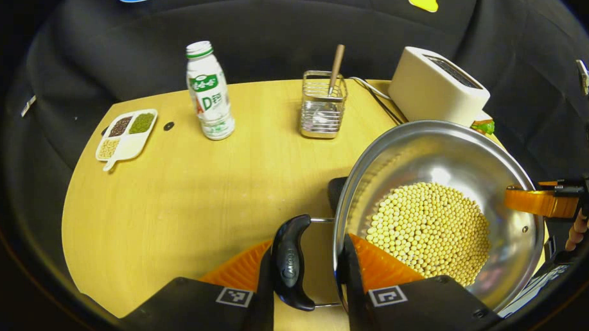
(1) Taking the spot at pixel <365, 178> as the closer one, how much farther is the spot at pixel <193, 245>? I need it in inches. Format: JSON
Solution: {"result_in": 2.8}
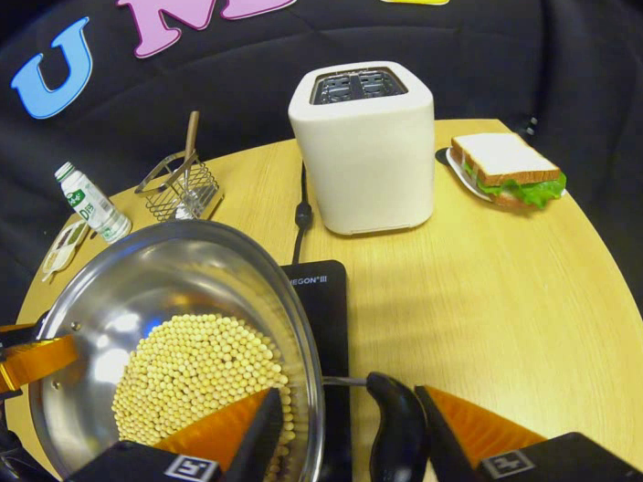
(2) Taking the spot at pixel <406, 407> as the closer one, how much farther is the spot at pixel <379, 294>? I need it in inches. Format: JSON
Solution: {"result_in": 6.4}
